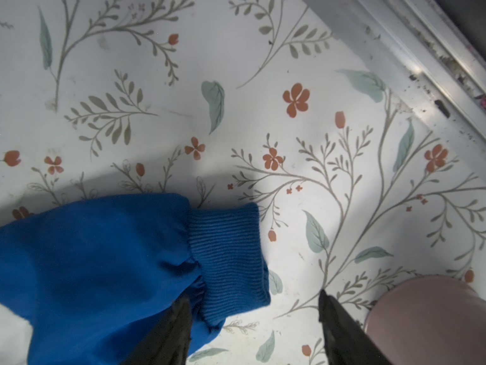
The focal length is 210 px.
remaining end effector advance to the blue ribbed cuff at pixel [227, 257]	3.0 centimetres
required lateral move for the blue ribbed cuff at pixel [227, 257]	left
